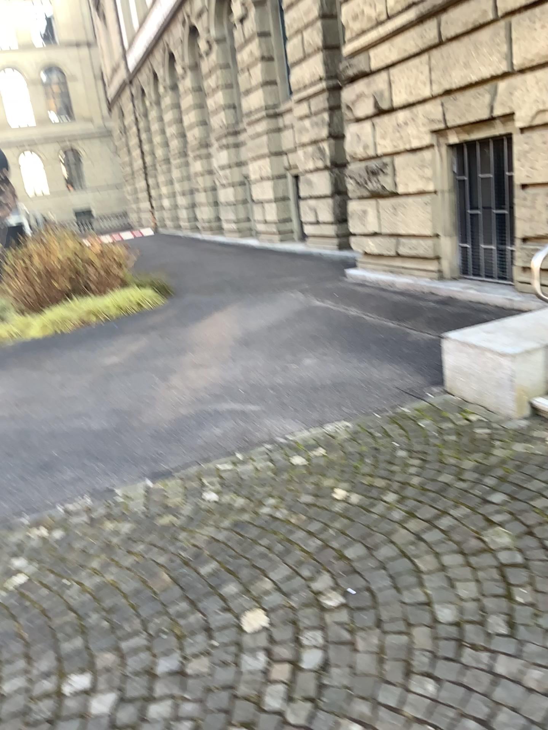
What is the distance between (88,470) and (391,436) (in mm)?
1880

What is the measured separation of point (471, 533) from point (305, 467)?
3.47ft

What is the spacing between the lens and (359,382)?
4.50 meters

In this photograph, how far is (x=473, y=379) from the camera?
3.87 meters

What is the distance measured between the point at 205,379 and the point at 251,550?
228cm

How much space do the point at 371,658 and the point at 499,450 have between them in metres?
1.63

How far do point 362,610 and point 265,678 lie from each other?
1.49 feet

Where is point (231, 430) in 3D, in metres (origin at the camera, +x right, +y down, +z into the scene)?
(-0.27, 0.49, 4.02)

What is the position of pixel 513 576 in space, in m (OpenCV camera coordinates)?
(0.92, 0.83, 2.31)

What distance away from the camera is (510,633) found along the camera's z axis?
2.05 metres

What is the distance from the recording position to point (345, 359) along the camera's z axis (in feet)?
16.2

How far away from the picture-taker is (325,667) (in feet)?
6.60

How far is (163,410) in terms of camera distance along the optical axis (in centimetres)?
443

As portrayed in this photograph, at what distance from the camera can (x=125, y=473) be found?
3.67m

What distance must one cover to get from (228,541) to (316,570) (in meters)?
0.49

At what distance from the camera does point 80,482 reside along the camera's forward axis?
12.0ft

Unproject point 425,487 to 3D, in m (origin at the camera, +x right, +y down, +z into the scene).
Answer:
(0.76, 0.65, 3.02)

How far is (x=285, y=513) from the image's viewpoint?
9.79ft
